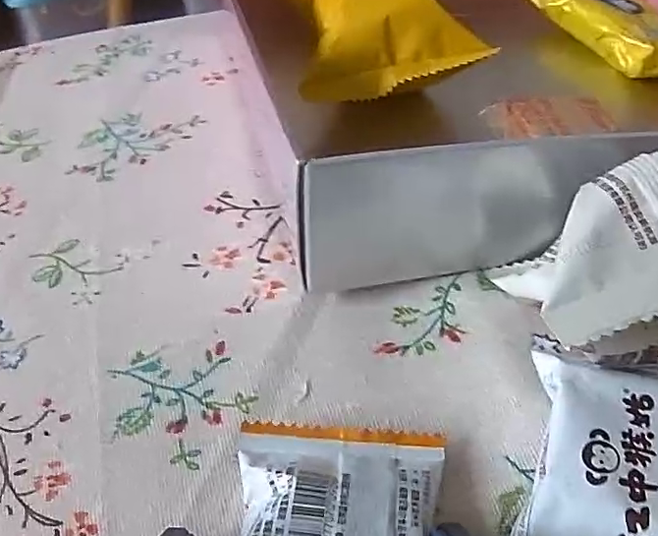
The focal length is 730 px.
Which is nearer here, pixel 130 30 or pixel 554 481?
pixel 554 481

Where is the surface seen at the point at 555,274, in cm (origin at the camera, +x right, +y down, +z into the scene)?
(4.9, 0.1, 15.3)

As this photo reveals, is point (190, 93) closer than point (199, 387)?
No

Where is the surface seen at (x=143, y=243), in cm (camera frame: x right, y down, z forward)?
(-6.2, -0.9, 24.1)

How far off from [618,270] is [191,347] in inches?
4.67

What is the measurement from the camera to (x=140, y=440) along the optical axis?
7.26 inches

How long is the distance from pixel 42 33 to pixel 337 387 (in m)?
1.00

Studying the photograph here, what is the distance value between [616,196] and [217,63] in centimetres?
22.0

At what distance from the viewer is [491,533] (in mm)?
163

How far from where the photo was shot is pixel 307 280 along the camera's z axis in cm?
21.0

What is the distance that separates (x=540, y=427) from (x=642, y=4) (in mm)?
250

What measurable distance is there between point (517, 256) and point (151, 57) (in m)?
0.21

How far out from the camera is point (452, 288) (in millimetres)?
219

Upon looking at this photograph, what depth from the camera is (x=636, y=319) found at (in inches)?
5.94

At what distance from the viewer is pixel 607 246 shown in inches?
6.10

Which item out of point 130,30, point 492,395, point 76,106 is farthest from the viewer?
point 130,30

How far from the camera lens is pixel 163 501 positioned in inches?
6.74

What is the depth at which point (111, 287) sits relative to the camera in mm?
226

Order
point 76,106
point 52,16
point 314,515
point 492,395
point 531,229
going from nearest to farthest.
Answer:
point 314,515 < point 492,395 < point 531,229 < point 76,106 < point 52,16

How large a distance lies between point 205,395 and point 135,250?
6.7cm

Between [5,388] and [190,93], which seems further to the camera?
[190,93]

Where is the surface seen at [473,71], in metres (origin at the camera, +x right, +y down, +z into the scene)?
(0.064, -0.089, 0.316)

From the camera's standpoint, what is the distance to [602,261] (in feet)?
0.50
